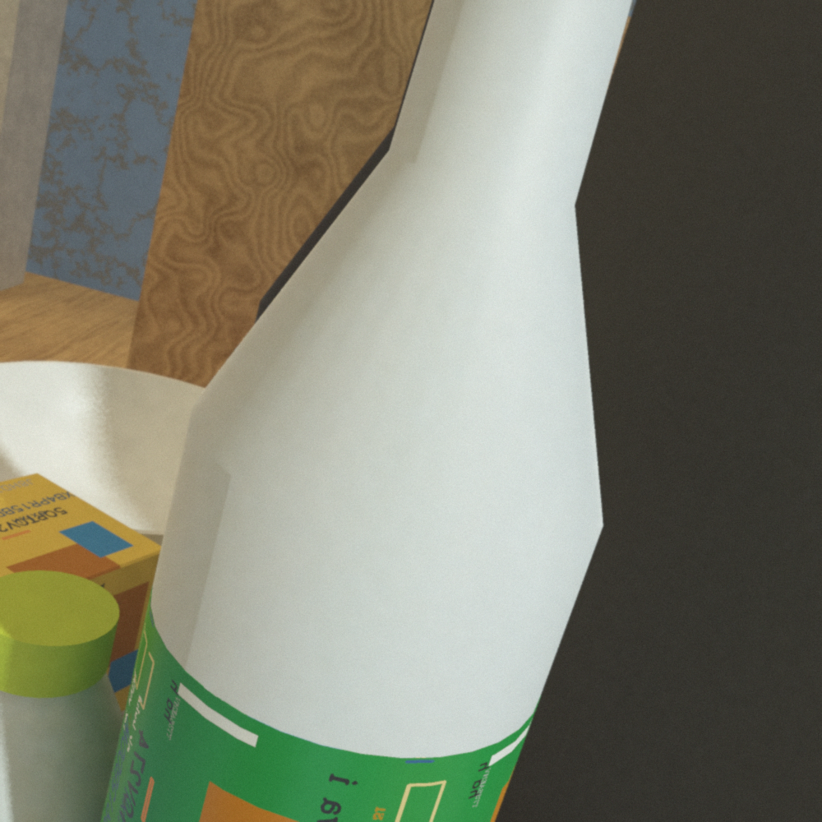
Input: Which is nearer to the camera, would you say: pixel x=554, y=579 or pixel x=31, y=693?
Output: pixel x=554, y=579
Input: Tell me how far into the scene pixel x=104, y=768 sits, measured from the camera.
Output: about 22.4 centimetres
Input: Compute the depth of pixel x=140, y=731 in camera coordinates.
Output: about 17.7 centimetres
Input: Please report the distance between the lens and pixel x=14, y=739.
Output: about 21.1 centimetres
